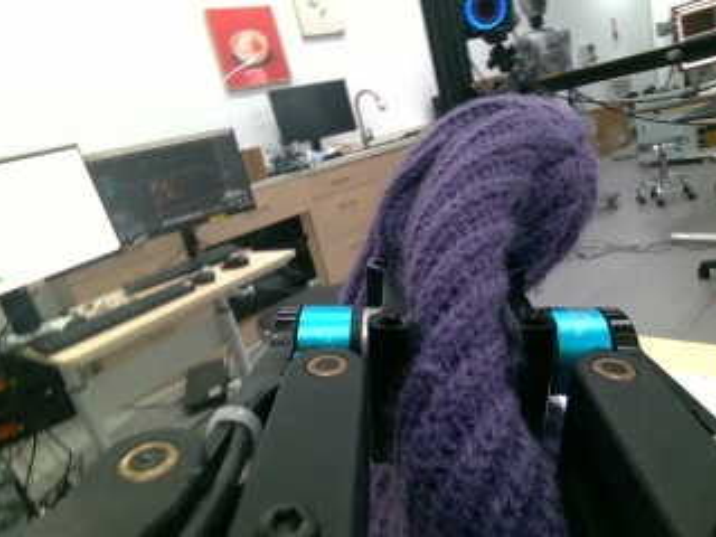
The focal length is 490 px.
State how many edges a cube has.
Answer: 12 edges
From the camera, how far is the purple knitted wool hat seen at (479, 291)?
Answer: 0.08m
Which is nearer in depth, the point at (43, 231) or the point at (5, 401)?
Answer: The point at (43, 231)
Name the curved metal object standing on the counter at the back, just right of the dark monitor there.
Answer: A faucet
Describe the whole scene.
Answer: A black robotic gripper with bright blue bands holds a bunched-up piece of purple ribbed knitwear in the foreground. Behind it is a tilted view of a lab or office with monitors and keyboards on a desk, a wooden counter with drawers and a faucet, and a red picture on a white wall. Cables and wheeled furniture can be seen on the grey floor to the right.
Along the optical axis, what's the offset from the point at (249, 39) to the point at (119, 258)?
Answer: -0.96m
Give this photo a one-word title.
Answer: Grasp
